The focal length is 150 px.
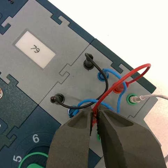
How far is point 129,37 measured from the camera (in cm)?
19.2

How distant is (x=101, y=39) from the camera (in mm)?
191

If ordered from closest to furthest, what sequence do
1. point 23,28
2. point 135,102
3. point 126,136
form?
point 126,136
point 135,102
point 23,28

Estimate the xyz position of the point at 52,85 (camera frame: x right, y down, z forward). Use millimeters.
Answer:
(-39, 1, 183)

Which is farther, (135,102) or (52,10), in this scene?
(52,10)

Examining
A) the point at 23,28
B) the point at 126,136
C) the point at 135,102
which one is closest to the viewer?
the point at 126,136

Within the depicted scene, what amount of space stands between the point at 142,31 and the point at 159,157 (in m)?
0.166

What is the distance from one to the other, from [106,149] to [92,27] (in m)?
0.148

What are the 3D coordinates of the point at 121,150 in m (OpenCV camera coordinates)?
(0.018, 0.032, 0.072)

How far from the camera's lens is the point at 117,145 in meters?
0.079

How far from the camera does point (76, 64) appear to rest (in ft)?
0.606

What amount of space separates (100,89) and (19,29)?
128 mm

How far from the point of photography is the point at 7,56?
187 mm

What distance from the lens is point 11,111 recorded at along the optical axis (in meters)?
0.181

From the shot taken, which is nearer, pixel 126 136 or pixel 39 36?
pixel 126 136

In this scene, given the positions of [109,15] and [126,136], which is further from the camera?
[109,15]

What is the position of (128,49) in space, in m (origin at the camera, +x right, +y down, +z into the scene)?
(0.057, -0.045, 0.190)

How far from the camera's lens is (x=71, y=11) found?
0.194m

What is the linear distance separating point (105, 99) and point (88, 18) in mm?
107

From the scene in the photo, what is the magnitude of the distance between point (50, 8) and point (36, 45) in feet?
0.169

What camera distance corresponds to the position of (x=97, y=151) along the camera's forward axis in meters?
0.176

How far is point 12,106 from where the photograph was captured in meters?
0.181

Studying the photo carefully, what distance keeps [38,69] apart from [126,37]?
11.9cm
